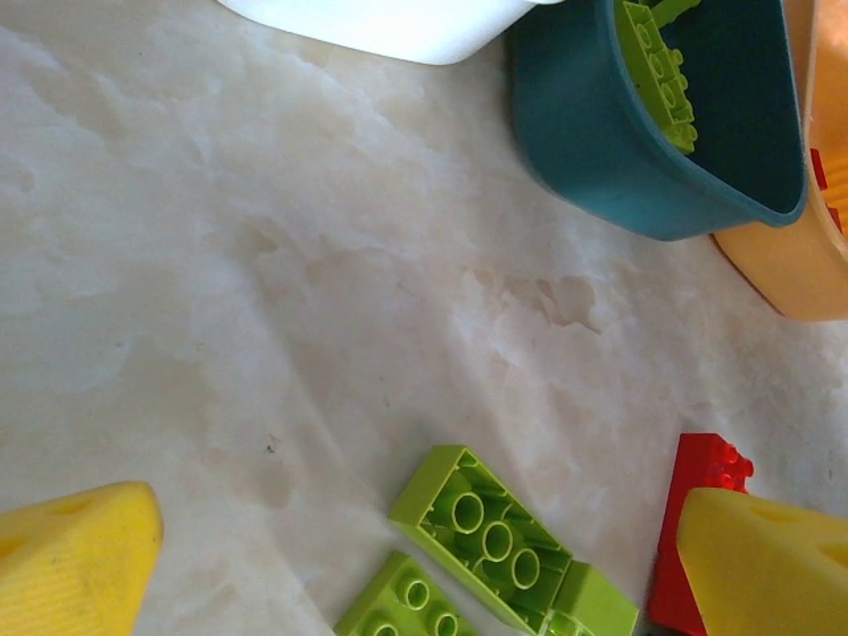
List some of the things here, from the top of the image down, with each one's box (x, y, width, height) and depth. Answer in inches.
1. teal plastic container: [507, 0, 300, 240]; 8.3 in
2. orange plastic container: [714, 0, 134, 321]; 12.1 in
3. green toy brick: [616, 0, 84, 154]; 10.0 in
4. red toy brick: [811, 148, 17, 43]; 14.9 in
5. red toy brick: [659, 433, 95, 121]; 10.2 in
6. green toy brick: [390, 445, 181, 190]; 6.7 in
7. green toy brick: [335, 551, 142, 85]; 6.4 in
8. red toy brick: [647, 551, 59, 85]; 9.1 in
9. green toy brick: [547, 562, 92, 74]; 7.0 in

